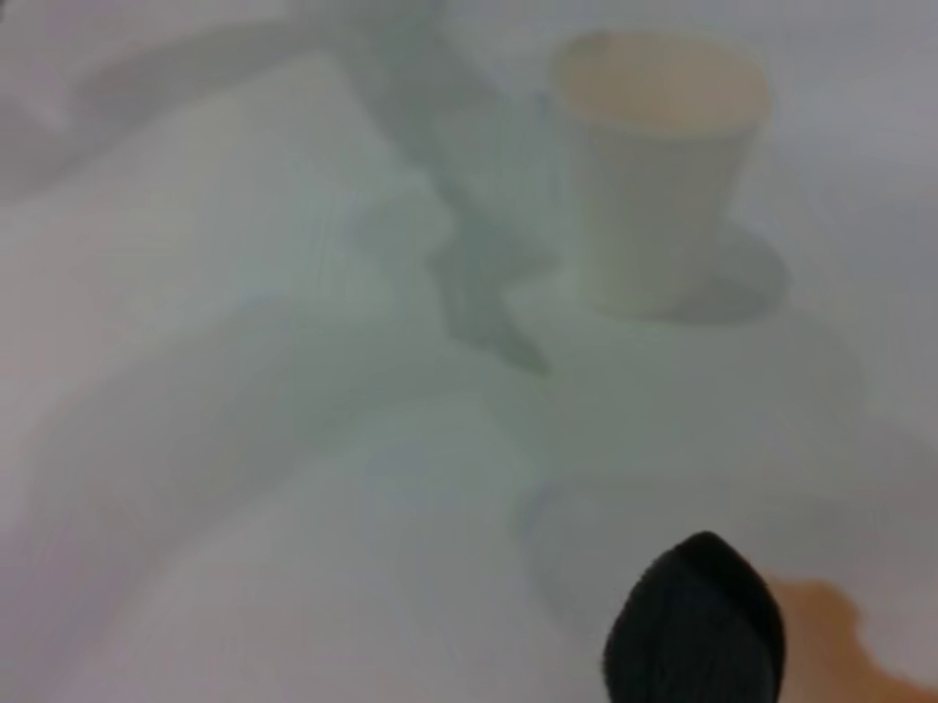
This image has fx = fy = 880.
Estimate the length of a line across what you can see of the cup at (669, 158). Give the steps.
Actual size: about 9.9 cm
Edge pixels: (652, 32), (689, 296)
Size in pixels = sqrt((689 - 652)^2 + (296 - 32)^2) = 267 px
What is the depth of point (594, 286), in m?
0.34
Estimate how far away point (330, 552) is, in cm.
26.4
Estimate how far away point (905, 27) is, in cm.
51.1
